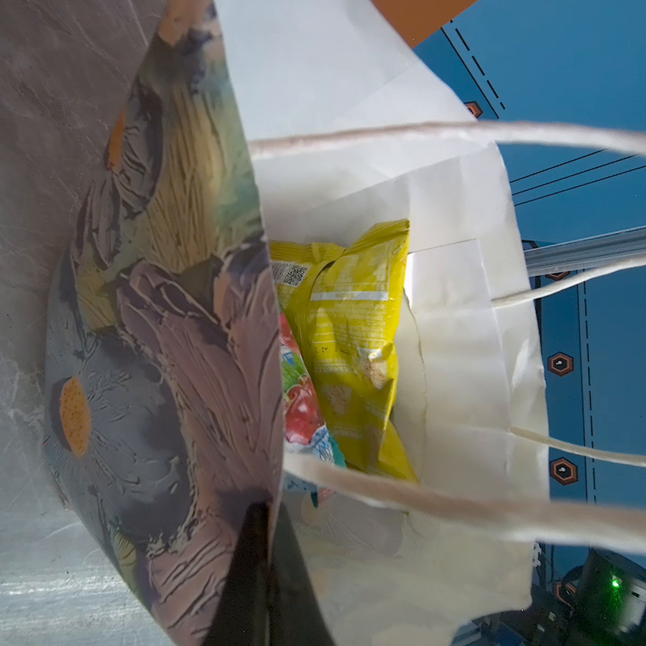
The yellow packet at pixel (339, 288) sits 5 inches from the gripper's fingertips.
